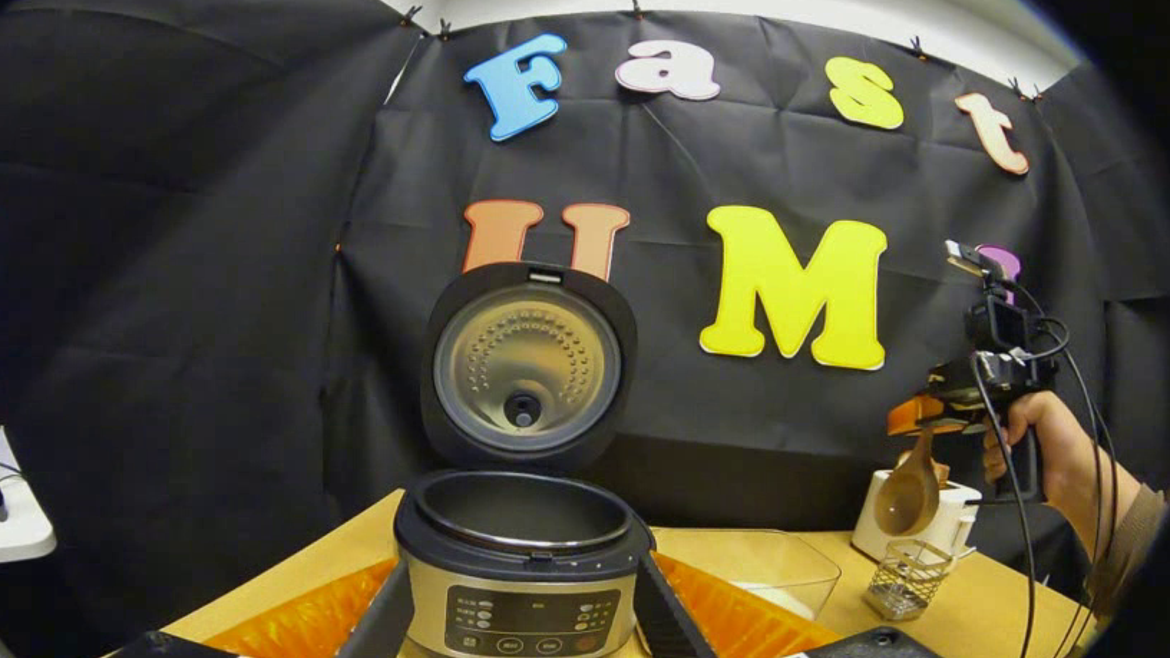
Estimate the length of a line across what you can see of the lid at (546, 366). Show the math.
Actual span ≈ 19.5 cm
Edges: (423, 360), (628, 371)
Span in pixels = √((628 - 423)² + (371 - 360)²) = 205 px
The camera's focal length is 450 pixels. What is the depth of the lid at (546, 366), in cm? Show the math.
Depth = focal length × actual span / span in pixels = 450 × 19.5 / 205 = 42.8 cm
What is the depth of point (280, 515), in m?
0.767
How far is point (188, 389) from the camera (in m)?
0.629
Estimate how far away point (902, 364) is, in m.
0.567
